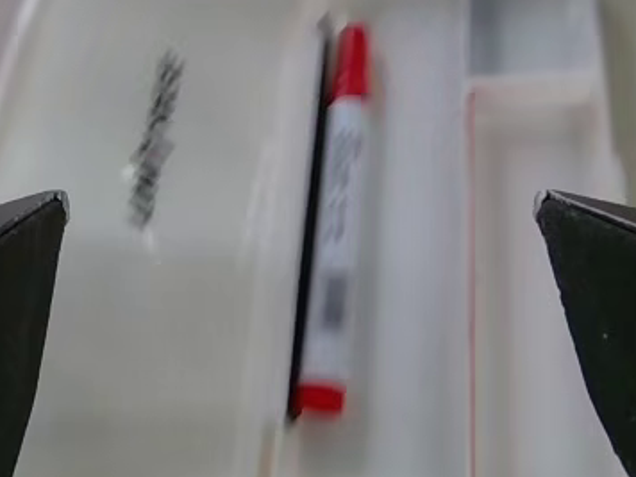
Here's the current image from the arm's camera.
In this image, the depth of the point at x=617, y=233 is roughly 8.9 centimetres.
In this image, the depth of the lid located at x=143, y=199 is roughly 18.4 centimetres.
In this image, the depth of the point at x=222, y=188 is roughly 20.5 centimetres.
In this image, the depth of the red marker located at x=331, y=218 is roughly 21.3 centimetres.
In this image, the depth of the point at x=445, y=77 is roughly 22.9 centimetres.
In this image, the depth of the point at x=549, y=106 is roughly 21.8 centimetres.
